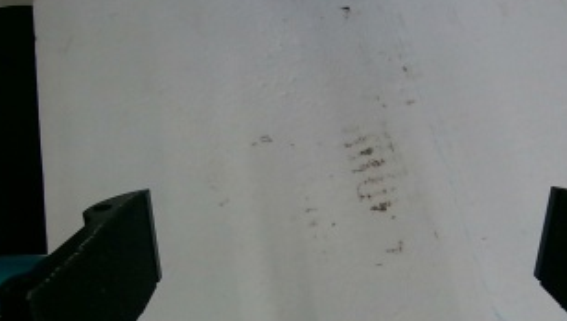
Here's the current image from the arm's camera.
The image puts pixel (x=50, y=106) at a depth of 309 mm.
The image puts pixel (x=293, y=238) at a depth of 290 mm.
The image puts pixel (x=415, y=141) at a depth of 320 mm.
The image puts pixel (x=153, y=320) at a depth of 266 mm.
The image puts pixel (x=317, y=23) at a depth of 348 mm.
The image puts pixel (x=520, y=196) at a depth of 313 mm.
Taking depth into account, pixel (x=317, y=23) and pixel (x=415, y=141) are 131 mm apart.
The image puts pixel (x=407, y=170) at a depth of 312 mm.
